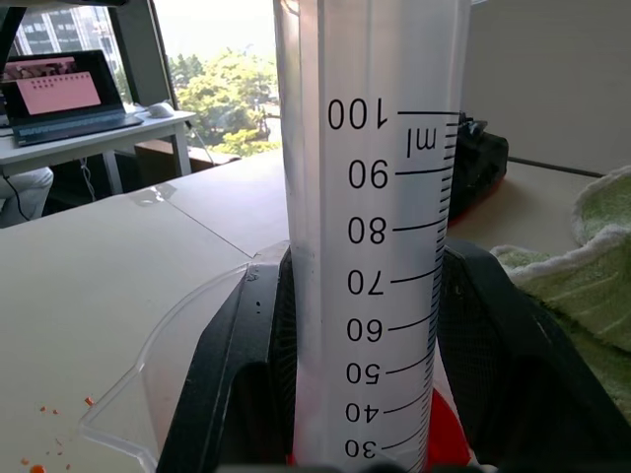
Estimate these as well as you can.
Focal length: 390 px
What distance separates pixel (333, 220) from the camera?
approx. 2.7 inches

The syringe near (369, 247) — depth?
approx. 2.7 inches

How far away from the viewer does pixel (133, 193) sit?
approx. 22.5 inches

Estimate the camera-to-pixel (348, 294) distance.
approx. 2.8 inches

